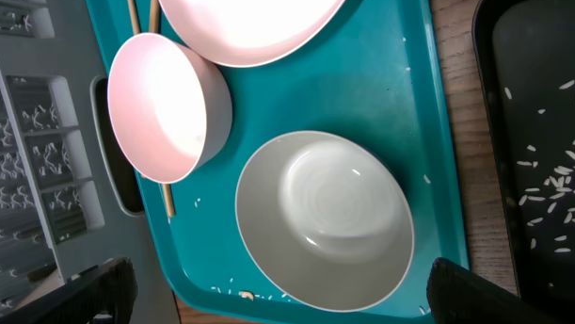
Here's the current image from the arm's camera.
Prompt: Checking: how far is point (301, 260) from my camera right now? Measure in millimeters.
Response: 234

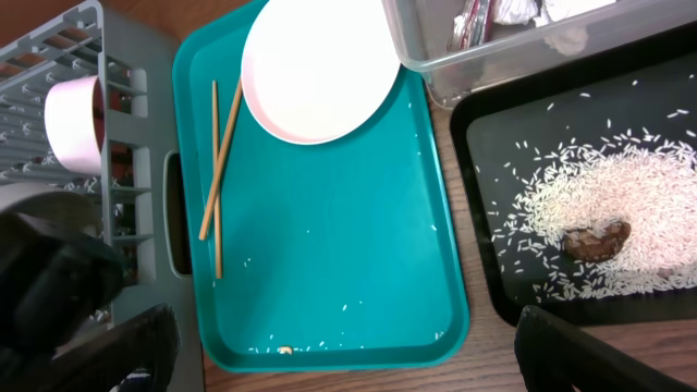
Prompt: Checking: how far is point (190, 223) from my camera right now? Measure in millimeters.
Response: 425

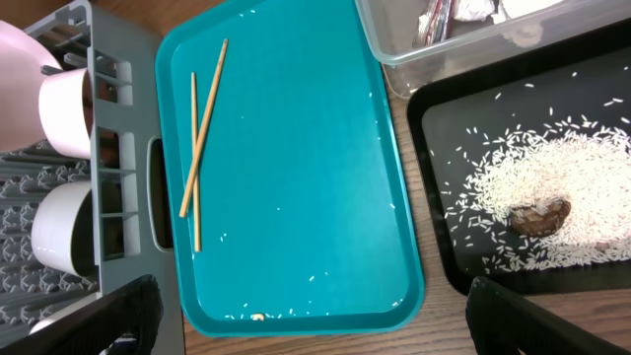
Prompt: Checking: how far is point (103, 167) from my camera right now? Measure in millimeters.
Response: 371

